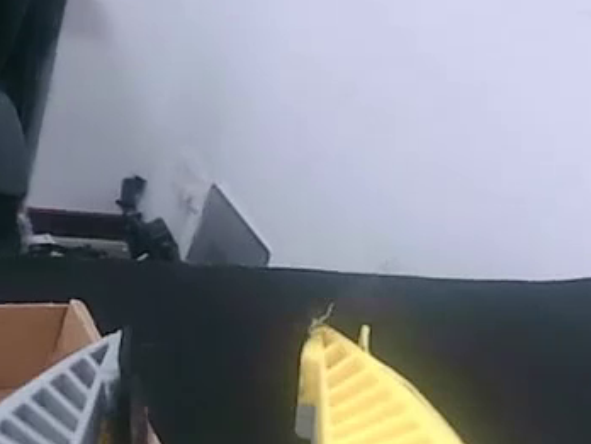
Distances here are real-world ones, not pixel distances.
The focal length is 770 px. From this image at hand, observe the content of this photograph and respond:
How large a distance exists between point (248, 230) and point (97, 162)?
0.515 metres

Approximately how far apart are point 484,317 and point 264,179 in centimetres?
68.9

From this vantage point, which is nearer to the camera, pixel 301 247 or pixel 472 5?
pixel 472 5

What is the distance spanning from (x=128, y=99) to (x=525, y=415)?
1270 mm

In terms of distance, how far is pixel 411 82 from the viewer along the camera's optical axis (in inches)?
39.50

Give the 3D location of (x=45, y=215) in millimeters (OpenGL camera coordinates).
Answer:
(-547, 14, -1644)

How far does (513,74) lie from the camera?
0.880 metres

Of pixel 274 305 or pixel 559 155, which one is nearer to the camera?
pixel 274 305

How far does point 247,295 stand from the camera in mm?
552

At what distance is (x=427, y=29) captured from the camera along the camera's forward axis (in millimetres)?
981

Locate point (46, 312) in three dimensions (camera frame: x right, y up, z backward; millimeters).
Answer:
(-119, -43, -360)

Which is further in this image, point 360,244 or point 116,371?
point 360,244

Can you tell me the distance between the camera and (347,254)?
112.3cm

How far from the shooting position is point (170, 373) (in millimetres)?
442

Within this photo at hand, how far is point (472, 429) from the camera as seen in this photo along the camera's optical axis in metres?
0.502

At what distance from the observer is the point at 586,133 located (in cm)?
81.7

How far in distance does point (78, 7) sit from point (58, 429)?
1.564m

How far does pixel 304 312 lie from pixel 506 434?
15.2 centimetres

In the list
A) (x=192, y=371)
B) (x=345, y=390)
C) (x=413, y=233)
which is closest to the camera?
(x=345, y=390)

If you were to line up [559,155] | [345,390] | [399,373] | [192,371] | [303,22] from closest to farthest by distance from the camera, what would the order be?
1. [345,390]
2. [192,371]
3. [399,373]
4. [559,155]
5. [303,22]

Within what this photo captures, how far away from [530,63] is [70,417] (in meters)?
0.832

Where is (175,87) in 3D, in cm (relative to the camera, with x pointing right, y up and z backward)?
(-24.4, 27.5, -156.0)

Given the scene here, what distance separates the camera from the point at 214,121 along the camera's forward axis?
4.685ft
